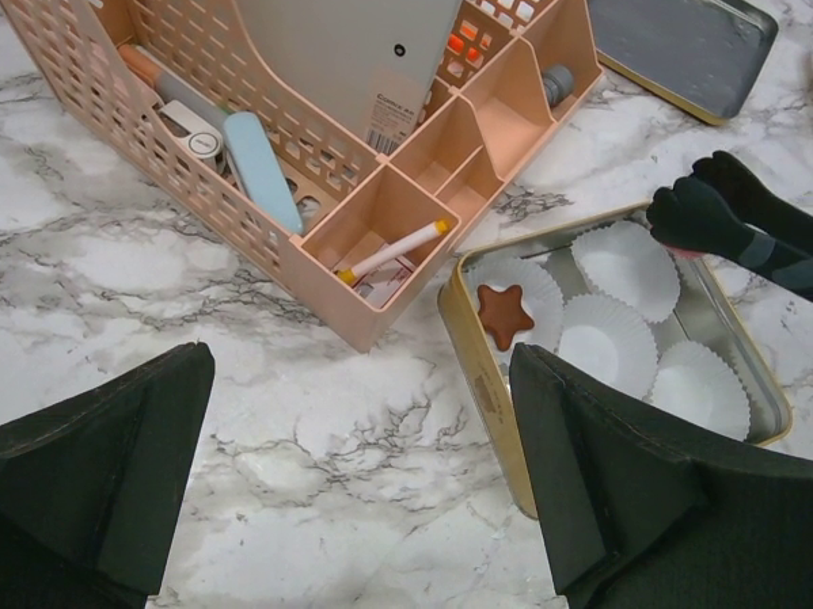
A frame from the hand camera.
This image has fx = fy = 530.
The gap from the gripper tips to the white paper cup seen at x=606, y=341 is around 307 millimeters.
The brown cookie is positioned to the gripper's right.
Relative to the camera, the brown cookie sits at a depth of 388 millimeters.
